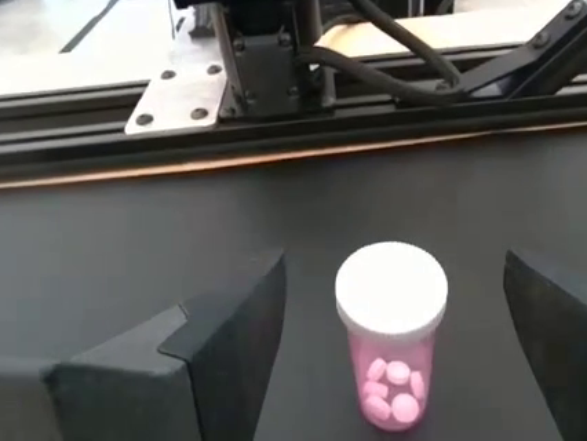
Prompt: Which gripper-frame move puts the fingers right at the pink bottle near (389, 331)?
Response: 0.2 cm to the left, 0.5 cm down, 1.5 cm back

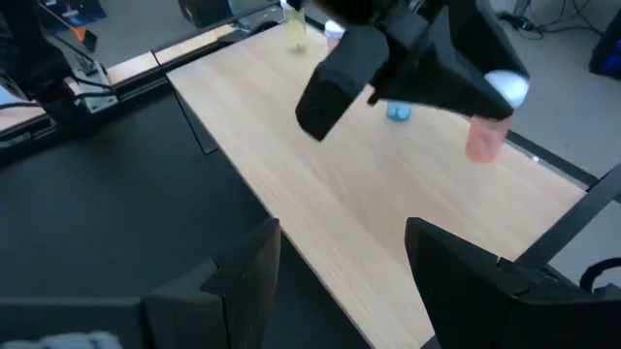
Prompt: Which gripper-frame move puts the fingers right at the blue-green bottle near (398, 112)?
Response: 6.8 cm to the right, 0.9 cm up, 19.3 cm forward

